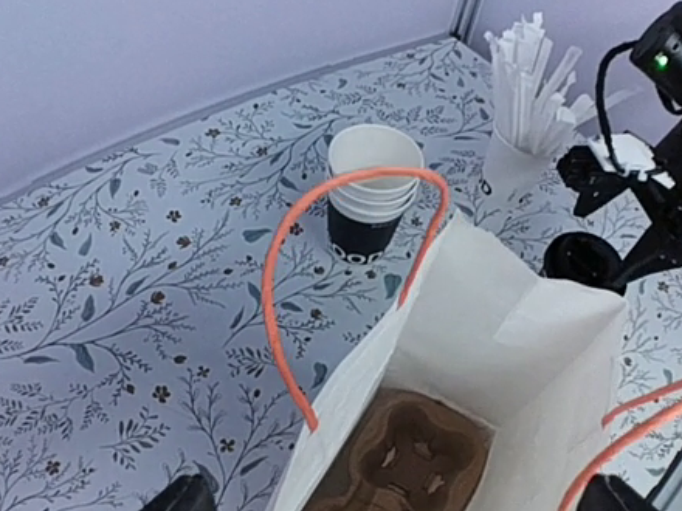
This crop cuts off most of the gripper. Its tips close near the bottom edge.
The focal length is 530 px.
Give me the range from the camera to the brown cup carrier. Answer in cm.
40.5
